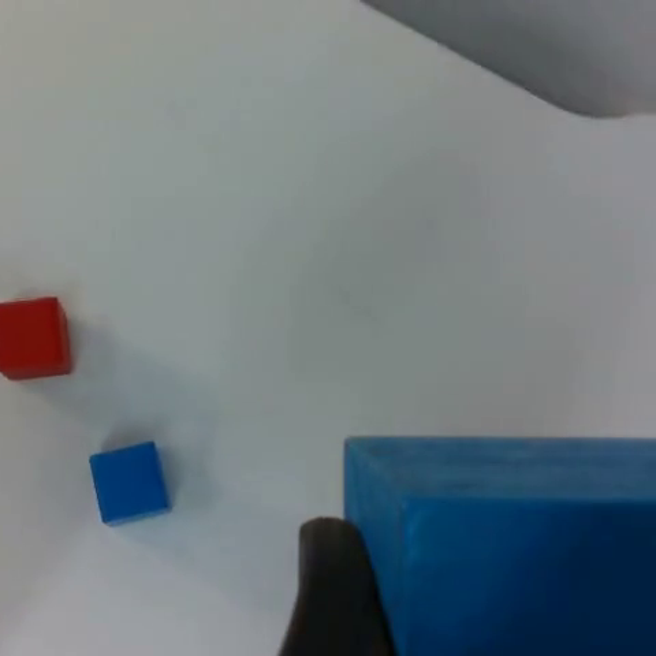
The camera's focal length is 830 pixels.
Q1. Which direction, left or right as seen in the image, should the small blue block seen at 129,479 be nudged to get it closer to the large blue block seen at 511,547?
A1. right

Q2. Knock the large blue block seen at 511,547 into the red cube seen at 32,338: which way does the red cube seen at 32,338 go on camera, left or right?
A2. left

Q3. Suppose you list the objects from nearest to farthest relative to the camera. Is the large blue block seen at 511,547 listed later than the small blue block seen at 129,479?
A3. no

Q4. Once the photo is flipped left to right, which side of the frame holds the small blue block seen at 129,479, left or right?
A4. right

